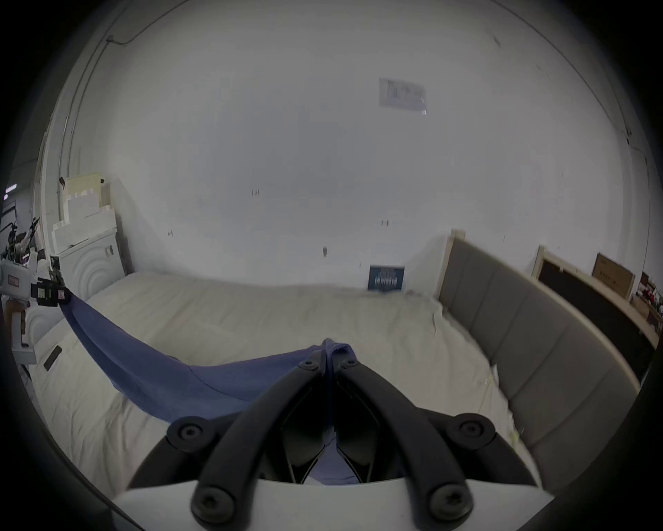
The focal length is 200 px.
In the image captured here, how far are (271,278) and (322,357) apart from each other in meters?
0.958

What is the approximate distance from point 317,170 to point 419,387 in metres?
0.878

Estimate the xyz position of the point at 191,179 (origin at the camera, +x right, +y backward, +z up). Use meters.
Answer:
(-0.773, -0.829, 0.475)

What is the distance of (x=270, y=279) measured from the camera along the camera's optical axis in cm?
100.4

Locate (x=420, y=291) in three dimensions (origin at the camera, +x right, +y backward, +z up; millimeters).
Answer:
(441, -914, -126)

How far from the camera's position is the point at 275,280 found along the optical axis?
100.4 centimetres

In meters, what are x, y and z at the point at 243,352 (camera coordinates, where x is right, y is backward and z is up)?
(-0.271, -0.523, -0.263)

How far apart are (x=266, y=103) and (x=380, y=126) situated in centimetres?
54.4

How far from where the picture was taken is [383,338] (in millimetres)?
602

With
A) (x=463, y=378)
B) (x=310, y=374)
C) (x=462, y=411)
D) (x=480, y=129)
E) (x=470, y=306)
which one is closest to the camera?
(x=310, y=374)

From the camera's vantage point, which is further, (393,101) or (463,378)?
(393,101)

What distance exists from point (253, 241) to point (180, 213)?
1.744ft

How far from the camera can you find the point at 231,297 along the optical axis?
2.729 ft

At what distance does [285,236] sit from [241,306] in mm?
385

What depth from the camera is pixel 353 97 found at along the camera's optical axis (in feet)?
2.176

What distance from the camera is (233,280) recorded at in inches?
40.21

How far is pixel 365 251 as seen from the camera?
92.2 centimetres

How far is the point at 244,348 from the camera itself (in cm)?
53.8

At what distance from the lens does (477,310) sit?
1.768 ft

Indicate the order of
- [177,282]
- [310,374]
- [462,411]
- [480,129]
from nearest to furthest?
[310,374] → [462,411] → [480,129] → [177,282]

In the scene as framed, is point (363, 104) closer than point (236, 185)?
Yes

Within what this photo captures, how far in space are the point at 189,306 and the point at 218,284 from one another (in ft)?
0.812

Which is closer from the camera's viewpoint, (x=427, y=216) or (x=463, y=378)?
(x=463, y=378)
